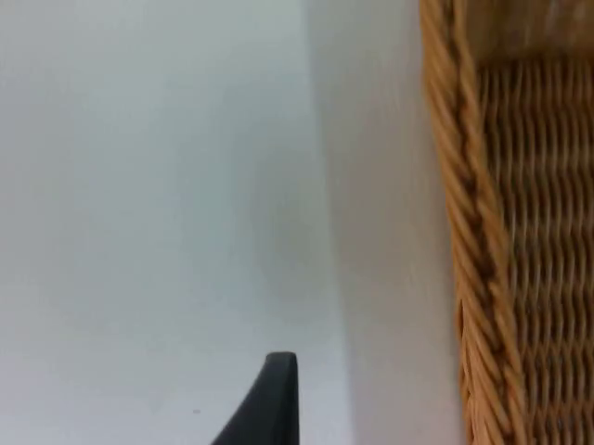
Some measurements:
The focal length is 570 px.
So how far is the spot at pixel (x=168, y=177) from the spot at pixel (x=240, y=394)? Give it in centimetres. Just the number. 9
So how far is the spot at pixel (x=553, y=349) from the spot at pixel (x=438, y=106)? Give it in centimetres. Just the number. 12
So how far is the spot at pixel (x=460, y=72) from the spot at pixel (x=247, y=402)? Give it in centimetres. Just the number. 14
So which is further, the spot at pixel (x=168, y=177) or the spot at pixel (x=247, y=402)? spot at pixel (x=168, y=177)
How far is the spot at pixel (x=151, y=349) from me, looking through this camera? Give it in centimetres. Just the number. 22
